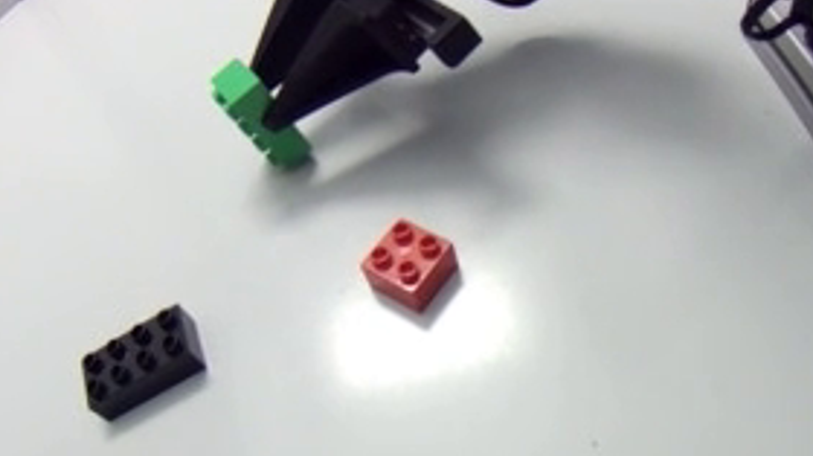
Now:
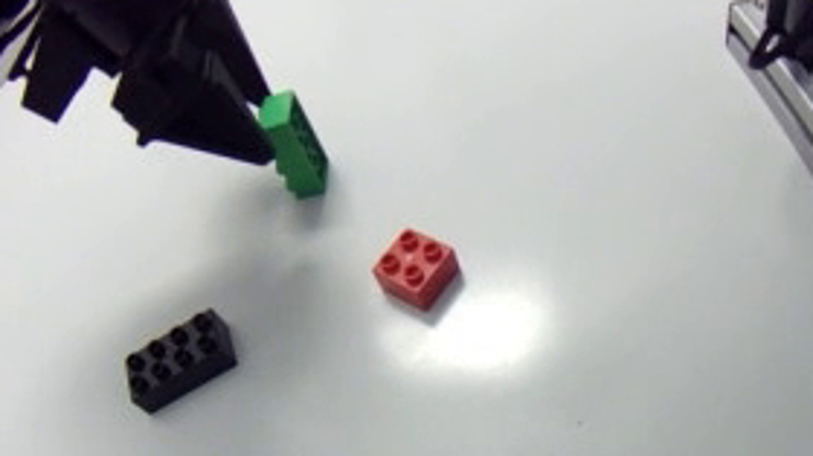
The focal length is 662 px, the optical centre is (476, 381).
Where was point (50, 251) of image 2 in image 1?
[9, 235]
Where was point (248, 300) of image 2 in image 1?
[219, 296]
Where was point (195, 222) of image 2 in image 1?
[163, 211]
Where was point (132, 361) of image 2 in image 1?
[89, 362]
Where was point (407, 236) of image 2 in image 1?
[401, 229]
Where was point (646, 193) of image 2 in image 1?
[661, 190]
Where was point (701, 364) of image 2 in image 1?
[723, 381]
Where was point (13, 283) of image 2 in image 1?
out of view
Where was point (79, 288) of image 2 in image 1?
[38, 277]
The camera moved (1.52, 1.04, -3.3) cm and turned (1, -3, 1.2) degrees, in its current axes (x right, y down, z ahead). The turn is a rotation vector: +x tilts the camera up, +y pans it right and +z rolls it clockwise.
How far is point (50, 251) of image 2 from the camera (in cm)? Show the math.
In image 1: (9, 235)
Lens distortion: too large to triangulate
Depth by eye ≈ 43.7 cm
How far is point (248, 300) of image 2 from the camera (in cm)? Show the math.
In image 1: (219, 296)
Lens distortion: too large to triangulate
Depth by eye ≈ 36.9 cm
